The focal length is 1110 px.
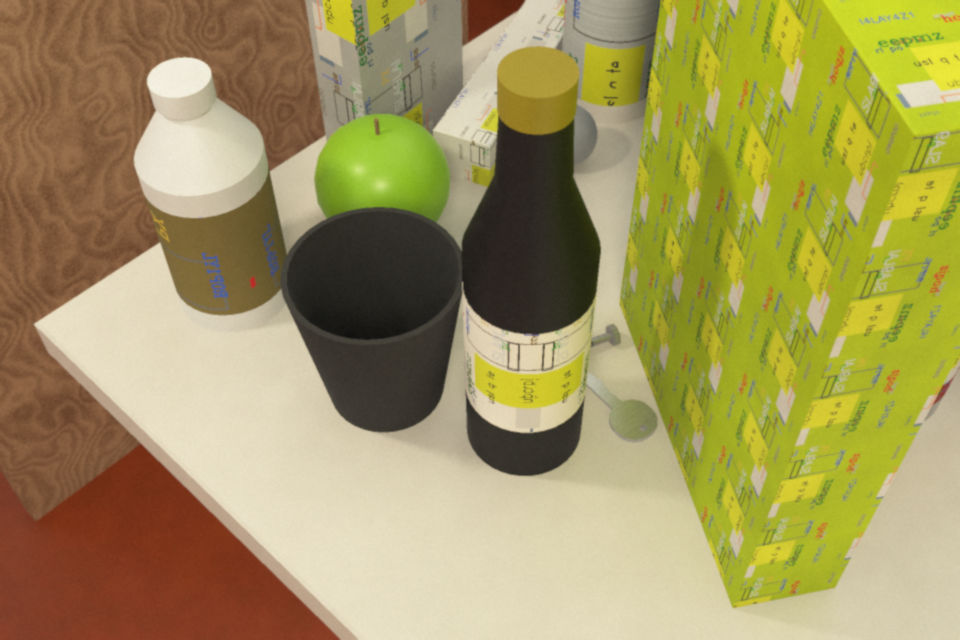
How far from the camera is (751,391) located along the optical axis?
447mm

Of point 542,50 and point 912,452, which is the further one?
point 912,452

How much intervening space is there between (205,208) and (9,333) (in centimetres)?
65.3

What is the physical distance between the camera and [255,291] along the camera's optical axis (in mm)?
609

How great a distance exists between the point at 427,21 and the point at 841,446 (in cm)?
37.3

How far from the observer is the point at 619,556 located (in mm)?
536

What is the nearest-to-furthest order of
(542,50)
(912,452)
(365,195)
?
(542,50) → (912,452) → (365,195)

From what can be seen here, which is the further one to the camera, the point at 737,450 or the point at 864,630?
the point at 864,630

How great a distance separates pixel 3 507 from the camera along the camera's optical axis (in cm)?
130.7

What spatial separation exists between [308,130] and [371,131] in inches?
26.67

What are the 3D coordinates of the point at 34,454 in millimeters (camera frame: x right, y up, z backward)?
(-493, -149, -1232)

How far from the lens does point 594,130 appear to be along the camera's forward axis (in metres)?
0.69

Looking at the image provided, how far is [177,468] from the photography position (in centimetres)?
58.2

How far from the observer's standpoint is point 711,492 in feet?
1.71

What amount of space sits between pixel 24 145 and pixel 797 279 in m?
0.82

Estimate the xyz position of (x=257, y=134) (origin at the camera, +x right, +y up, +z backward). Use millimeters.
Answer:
(-113, 95, -568)

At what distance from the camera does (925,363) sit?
38.5cm
